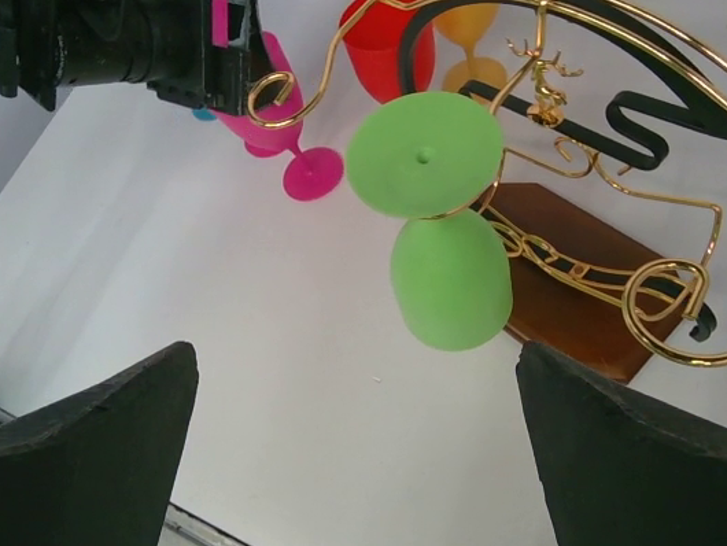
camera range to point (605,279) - 0.45 m
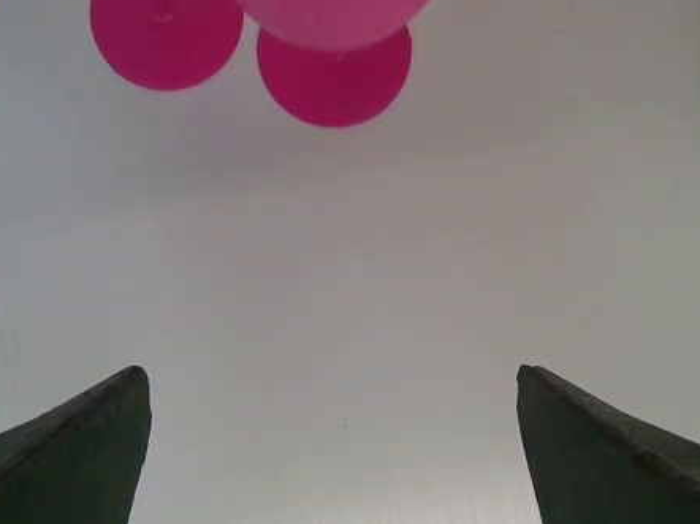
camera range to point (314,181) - 0.31 m
